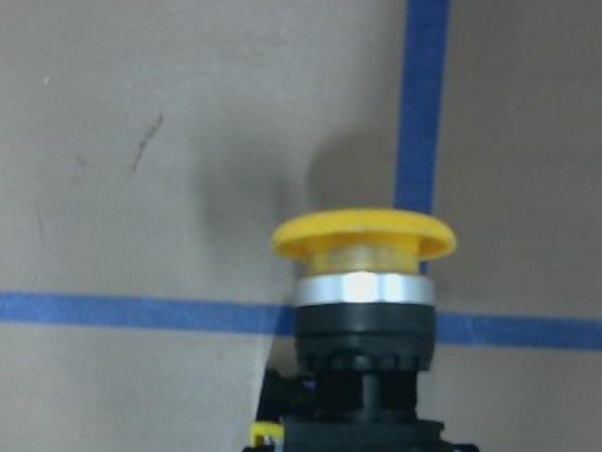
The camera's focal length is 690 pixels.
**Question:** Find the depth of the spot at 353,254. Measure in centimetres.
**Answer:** 15.6 cm

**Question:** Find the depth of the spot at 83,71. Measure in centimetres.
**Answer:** 19.0 cm

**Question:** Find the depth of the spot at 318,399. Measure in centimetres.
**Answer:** 15.3 cm

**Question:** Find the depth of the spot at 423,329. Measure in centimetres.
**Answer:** 15.4 cm

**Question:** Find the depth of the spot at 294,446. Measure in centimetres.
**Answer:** 13.7 cm

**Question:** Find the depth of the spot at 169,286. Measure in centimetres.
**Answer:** 20.4 cm

